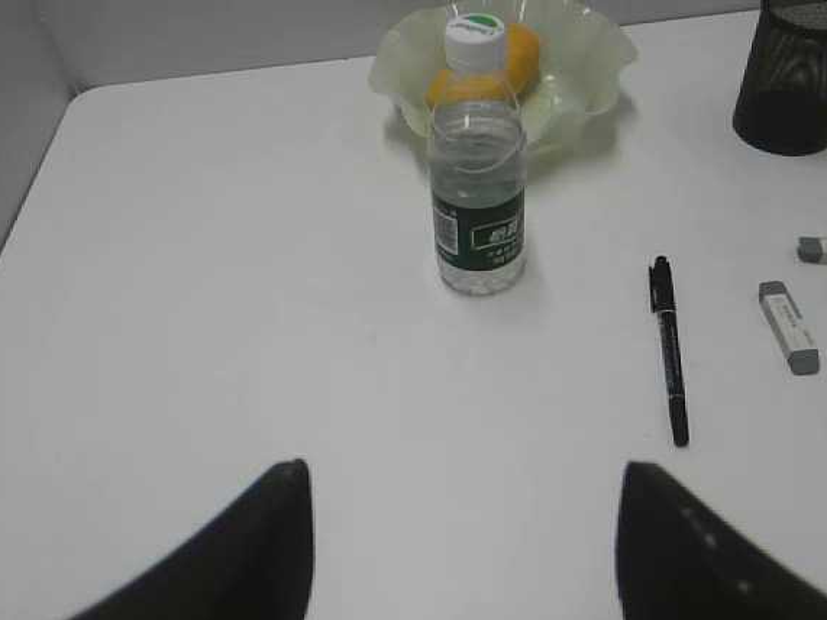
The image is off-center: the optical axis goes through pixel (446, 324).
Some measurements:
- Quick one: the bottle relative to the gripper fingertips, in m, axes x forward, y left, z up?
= 0.278, -0.014, 0.133
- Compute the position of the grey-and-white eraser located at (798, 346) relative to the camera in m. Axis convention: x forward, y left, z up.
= 0.420, -0.206, -0.015
